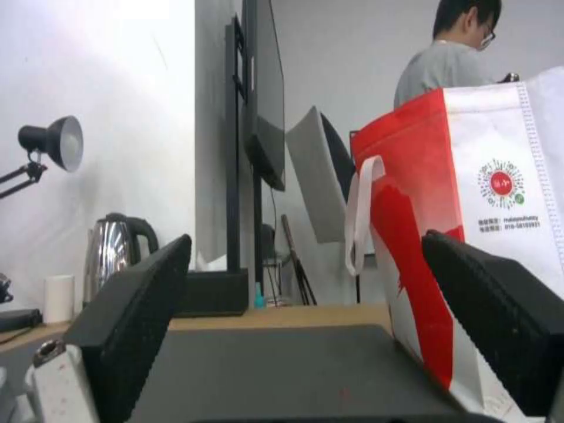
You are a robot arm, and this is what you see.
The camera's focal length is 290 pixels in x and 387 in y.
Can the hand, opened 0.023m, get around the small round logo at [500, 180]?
No.
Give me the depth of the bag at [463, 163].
0.353m.
